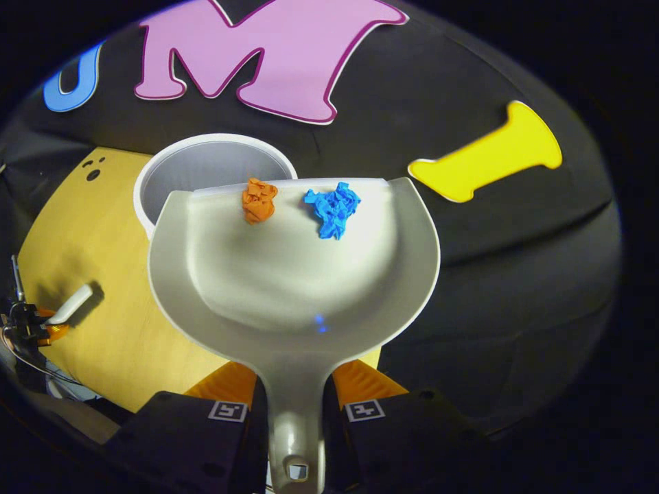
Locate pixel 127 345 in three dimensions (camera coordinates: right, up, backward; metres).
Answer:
(-0.405, -0.235, -0.258)

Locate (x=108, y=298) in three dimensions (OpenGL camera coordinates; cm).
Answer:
(-46.9, -12.6, -27.6)

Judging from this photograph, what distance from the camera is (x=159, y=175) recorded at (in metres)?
0.231

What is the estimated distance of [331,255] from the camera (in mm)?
169

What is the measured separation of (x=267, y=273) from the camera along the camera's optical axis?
0.159 m

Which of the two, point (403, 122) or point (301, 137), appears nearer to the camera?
point (403, 122)

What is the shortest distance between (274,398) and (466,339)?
2.397 ft

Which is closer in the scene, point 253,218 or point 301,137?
point 253,218

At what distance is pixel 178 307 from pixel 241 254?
0.069 meters

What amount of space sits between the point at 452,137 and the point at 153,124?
20.39 inches

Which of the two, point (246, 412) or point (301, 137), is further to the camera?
point (301, 137)

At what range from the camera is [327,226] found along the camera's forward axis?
17.0 cm

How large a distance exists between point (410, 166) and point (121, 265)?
626mm

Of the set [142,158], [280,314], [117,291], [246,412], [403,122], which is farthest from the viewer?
[142,158]

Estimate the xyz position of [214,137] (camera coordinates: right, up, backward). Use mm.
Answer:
(-170, 199, -267)

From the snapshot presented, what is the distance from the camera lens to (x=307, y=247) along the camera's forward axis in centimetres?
16.8

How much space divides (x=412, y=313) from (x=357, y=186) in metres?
0.124

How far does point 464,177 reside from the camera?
30.7 centimetres

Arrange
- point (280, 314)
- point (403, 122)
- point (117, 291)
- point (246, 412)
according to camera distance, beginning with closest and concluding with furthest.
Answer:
point (246, 412) → point (280, 314) → point (403, 122) → point (117, 291)

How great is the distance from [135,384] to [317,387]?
47.6 cm

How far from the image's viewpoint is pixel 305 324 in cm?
14.7

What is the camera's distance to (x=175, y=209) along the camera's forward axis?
0.150 meters

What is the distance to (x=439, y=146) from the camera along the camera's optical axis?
26.1 cm
